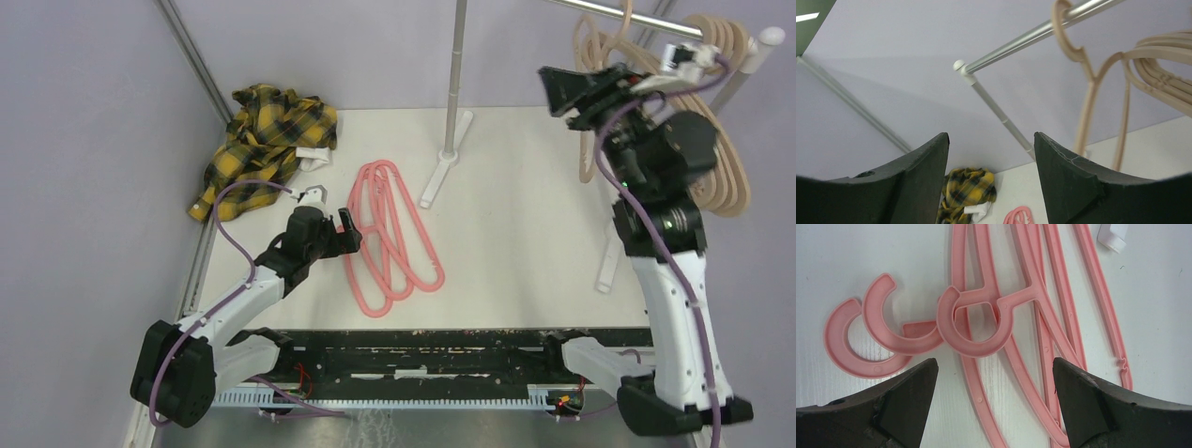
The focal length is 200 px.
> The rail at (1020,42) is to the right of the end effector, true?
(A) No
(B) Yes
(B)
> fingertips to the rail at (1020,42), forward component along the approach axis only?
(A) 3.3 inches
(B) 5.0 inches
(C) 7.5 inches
(C)
